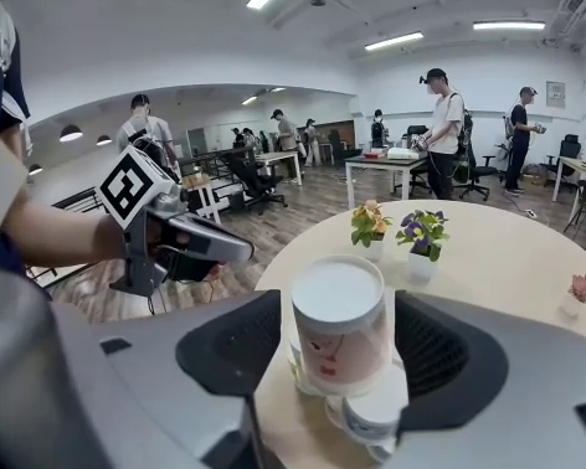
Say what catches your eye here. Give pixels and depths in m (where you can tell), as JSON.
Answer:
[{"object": "white cup", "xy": [376, 406]}, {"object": "pink-printed cup", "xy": [339, 331], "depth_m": 0.086}]

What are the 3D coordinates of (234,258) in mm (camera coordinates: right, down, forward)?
(-71, 30, 232)

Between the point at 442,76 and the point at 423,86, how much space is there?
3121 millimetres

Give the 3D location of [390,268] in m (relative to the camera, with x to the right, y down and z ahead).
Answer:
(0.239, 0.093, 0.432)

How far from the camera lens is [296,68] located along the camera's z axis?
3.083 meters

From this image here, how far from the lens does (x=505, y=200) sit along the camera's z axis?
1.660 metres

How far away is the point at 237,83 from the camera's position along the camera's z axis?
267.9 centimetres

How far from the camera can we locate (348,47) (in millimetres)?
3070

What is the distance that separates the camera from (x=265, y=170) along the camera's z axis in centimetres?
357.2

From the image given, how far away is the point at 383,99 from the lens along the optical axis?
380.8 cm

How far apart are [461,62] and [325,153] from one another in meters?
4.527

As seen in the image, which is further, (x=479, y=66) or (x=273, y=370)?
(x=479, y=66)

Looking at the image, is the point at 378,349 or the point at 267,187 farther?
the point at 267,187

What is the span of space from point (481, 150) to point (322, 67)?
4.280m

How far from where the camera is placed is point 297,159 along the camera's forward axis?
376.3 centimetres

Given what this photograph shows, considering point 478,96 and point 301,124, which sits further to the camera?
point 301,124

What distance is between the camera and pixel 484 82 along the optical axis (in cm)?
176.1

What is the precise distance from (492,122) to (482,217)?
4377 millimetres
